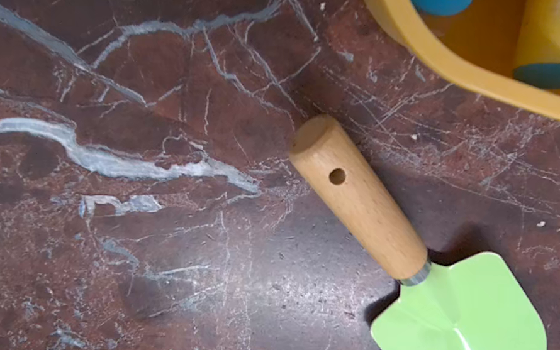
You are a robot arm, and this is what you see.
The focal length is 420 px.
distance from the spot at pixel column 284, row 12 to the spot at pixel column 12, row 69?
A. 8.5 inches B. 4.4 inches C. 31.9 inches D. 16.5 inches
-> B
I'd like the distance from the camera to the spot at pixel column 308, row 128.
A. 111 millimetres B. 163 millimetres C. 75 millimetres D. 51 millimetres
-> B
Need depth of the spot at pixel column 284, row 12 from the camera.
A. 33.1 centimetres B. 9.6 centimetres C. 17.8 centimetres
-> C
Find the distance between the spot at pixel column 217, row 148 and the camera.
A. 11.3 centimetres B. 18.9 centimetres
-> B
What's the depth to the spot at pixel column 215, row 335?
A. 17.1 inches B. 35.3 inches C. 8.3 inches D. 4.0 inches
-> C
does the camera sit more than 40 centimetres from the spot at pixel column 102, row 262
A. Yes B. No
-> B
